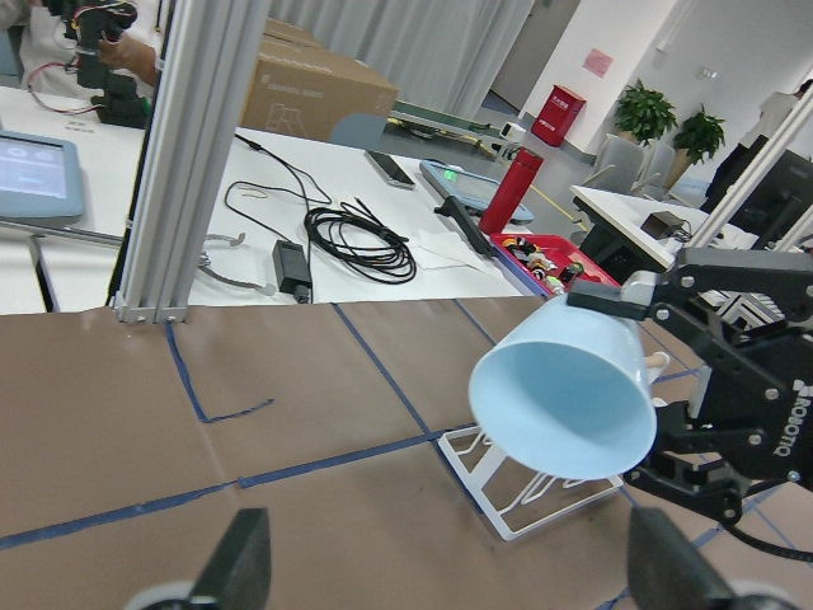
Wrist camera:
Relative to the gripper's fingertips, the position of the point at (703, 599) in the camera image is lower.
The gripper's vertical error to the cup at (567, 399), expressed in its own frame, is 2.4cm down.
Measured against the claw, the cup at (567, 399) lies right.
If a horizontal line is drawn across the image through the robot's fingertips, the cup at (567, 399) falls above it.
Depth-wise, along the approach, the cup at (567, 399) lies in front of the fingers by 20.8cm.
